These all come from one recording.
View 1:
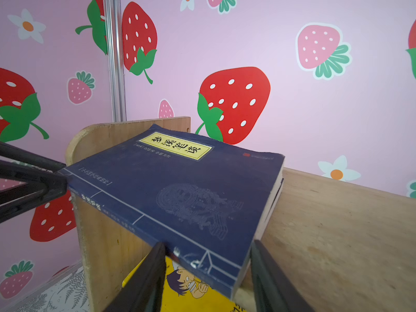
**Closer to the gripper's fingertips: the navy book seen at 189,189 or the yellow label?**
navy book

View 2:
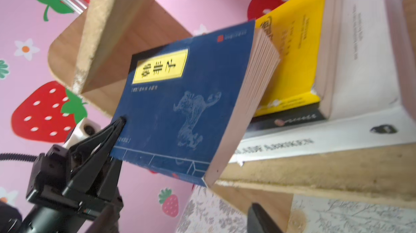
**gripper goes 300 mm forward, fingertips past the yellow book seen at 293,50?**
yes

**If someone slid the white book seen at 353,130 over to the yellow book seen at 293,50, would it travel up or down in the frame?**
up

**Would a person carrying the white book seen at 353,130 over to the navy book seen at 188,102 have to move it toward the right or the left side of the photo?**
left

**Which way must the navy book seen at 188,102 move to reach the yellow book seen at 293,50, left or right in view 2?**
right

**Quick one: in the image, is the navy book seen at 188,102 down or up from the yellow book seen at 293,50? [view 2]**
down

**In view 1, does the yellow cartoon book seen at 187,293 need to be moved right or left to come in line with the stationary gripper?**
right

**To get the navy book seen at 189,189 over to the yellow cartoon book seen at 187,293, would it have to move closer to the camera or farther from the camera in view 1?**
farther

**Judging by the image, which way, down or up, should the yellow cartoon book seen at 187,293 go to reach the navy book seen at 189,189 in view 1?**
up

